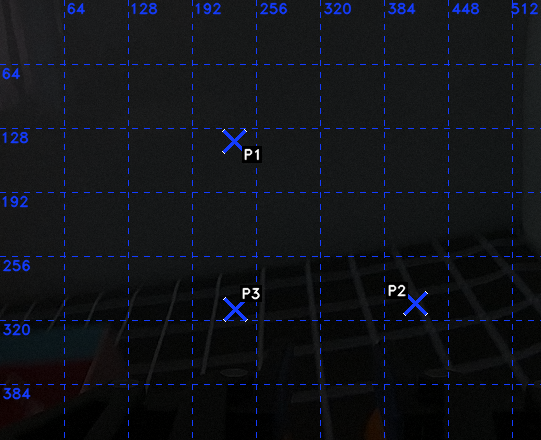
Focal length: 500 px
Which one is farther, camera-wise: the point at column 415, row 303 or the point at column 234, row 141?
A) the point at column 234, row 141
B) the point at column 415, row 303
A
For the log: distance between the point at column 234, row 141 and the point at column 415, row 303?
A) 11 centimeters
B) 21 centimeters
B
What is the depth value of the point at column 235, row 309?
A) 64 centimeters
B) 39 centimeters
B
